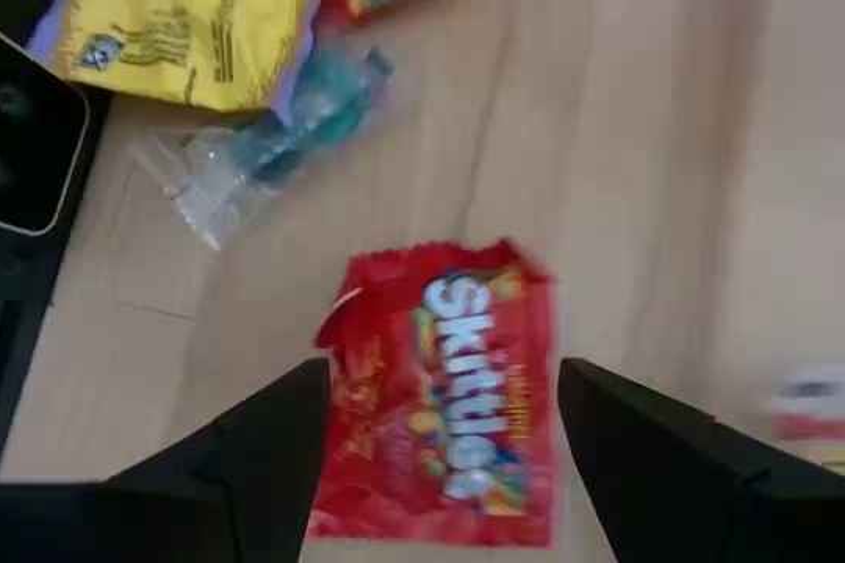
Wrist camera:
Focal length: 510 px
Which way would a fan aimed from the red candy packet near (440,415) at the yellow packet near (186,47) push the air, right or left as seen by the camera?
left

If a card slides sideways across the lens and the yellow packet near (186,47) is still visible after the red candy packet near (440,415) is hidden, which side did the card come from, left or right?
right

